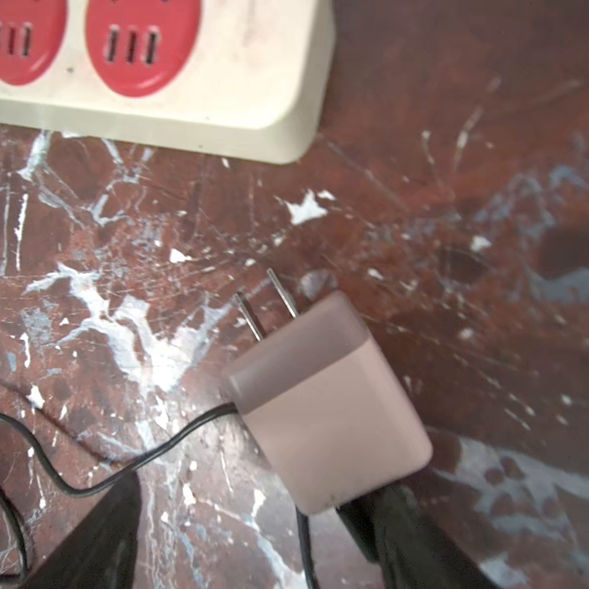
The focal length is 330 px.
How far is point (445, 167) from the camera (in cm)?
9.8
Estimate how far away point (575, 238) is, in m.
0.090
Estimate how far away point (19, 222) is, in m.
0.148
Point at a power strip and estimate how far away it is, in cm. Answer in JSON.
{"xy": [204, 76], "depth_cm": 8.8}
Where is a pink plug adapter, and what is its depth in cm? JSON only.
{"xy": [315, 389], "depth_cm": 8.6}
